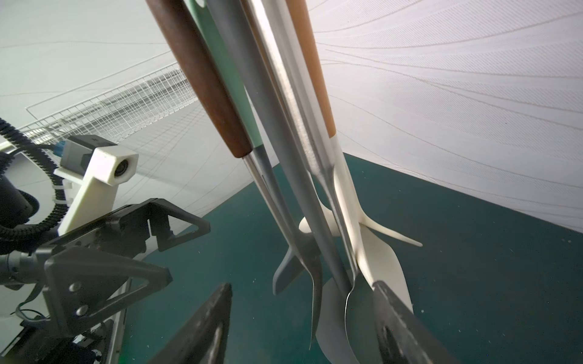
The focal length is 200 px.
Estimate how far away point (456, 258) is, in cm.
33.9
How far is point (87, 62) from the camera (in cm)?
48.7
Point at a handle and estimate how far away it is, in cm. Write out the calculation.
Pixel: (217, 105)
Opposite edges: (189, 81), (215, 67)
Size in pixels = sqrt((215 - 189)^2 + (81 - 67)^2) = 30 px
Physical size ≈ 2.0 cm
Depth = focal length * physical size / size in pixels = 200 * 2.0 / 30 = 13.3 cm
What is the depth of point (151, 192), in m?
0.642
